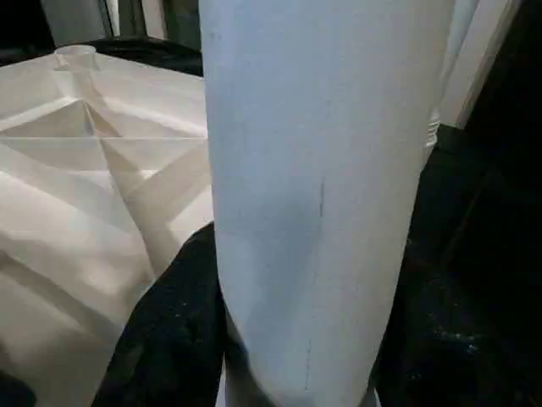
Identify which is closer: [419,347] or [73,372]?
[419,347]

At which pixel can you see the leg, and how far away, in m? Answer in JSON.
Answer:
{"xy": [318, 187], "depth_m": 0.051}

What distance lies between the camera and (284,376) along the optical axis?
0.219 ft

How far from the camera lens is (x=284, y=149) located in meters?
0.050

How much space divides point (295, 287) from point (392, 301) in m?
0.024

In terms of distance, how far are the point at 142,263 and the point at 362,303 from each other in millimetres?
253

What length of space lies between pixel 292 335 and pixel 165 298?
25 mm

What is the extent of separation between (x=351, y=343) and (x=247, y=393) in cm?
2.7

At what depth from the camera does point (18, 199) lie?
1.071 feet

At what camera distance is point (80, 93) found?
1.731 ft

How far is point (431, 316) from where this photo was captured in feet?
0.198

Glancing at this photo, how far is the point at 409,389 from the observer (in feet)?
0.209

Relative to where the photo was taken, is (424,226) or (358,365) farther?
(424,226)

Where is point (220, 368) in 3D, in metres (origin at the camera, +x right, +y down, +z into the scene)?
(-0.011, 0.036, 0.074)

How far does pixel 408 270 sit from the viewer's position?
71mm

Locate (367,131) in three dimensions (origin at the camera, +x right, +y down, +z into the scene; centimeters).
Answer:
(1.4, -1.1, 4.8)

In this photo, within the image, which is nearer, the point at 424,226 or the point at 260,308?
the point at 260,308

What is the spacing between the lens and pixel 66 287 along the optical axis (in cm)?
25.5
